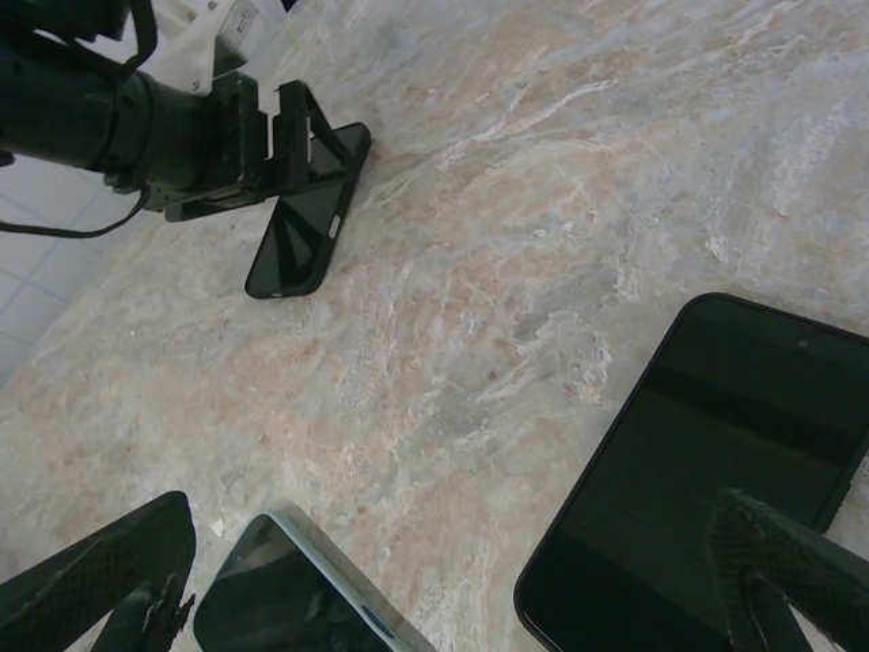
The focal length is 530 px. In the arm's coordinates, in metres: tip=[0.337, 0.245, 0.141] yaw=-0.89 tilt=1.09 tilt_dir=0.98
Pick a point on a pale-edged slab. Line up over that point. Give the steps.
Pale-edged slab: pixel (306, 598)
Spot straight below the gripper: (623, 586)
Error right in the image ~ -0.146 m
Error up in the image ~ 0.002 m
Image right, in the arm's axes = (cos(yaw), sin(yaw)) = (cos(-0.89), sin(-0.89)) = (0.629, -0.777)
Image up, in the arm's axes = (-sin(yaw), cos(yaw)) = (0.777, 0.629)
Move = error right * image right + error up * image up = -0.146 * (0.629, -0.777) + 0.002 * (0.777, 0.629) = (-0.090, 0.115) m
Goal = tip + move = (0.337, 0.245) + (-0.090, 0.115) = (0.247, 0.360) m
Distance to move = sqrt((-0.090)**2 + 0.115**2) = 0.146 m
Lined up already (within 0.02 m)? 0.146 >= 0.02, so no
